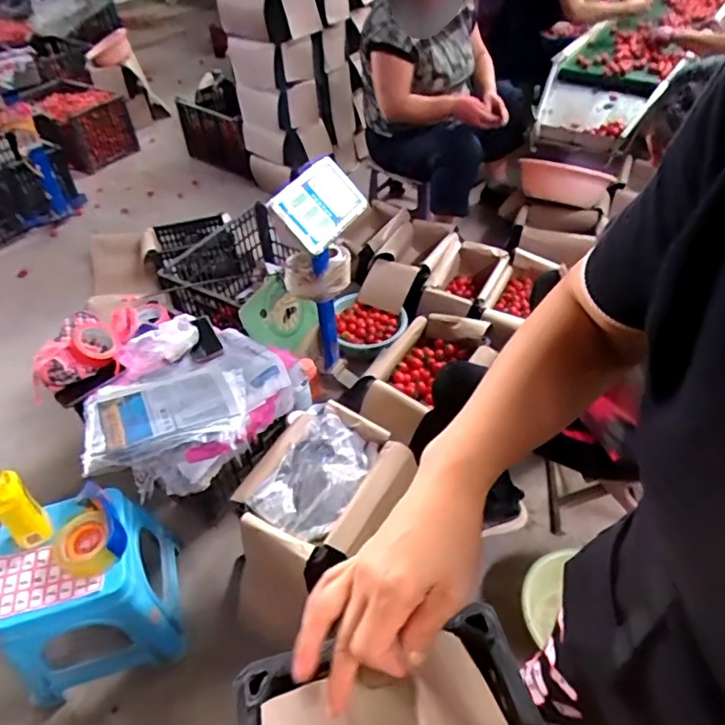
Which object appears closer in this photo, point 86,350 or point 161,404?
point 161,404

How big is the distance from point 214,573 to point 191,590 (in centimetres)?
6.3

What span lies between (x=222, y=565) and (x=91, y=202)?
1.753m

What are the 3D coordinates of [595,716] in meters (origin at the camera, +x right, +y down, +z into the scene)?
(0.257, 0.391, 0.600)

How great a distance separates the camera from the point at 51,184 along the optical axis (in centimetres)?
211.3

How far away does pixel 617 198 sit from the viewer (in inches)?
85.38

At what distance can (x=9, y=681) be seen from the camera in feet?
3.602

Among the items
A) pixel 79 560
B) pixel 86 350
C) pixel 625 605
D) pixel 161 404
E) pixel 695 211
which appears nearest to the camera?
pixel 695 211

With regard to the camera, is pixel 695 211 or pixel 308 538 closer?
pixel 695 211

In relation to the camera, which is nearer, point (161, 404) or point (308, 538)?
point (308, 538)

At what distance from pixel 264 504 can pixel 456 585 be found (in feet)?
2.539

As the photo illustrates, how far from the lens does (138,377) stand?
129.8 cm

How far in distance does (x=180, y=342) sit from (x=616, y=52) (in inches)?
87.44

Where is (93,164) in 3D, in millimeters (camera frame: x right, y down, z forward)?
(-1249, -917, 2521)

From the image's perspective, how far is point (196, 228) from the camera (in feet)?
6.815

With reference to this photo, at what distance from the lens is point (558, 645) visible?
2.051 feet

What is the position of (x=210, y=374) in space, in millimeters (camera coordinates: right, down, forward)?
(-353, 27, 1262)

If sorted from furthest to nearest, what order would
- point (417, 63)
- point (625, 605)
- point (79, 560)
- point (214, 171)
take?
point (214, 171) > point (417, 63) > point (79, 560) > point (625, 605)

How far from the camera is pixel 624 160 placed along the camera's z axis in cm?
206.9

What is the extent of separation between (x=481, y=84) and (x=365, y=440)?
5.105 feet

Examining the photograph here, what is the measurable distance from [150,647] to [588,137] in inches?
85.81

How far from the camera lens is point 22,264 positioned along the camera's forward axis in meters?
2.083

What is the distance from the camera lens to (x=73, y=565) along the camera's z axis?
95.4cm
